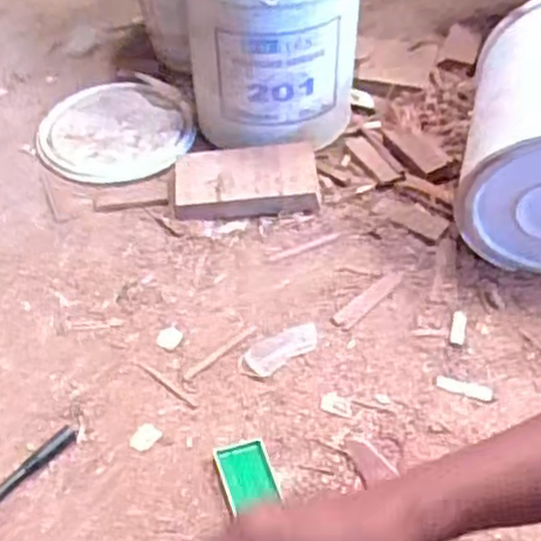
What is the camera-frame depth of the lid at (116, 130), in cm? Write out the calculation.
Opposite edges: (36, 153), (193, 115)
Real size across the line of sight: about 18.1 cm
Apparent size = sqrt((193 - 36)^2 + (153 - 115)^2) = 162 px
Focal length: about 770 px
Distance = focal length * real size / apparent size = 770 * 18.1 / 162 = 86.0 cm
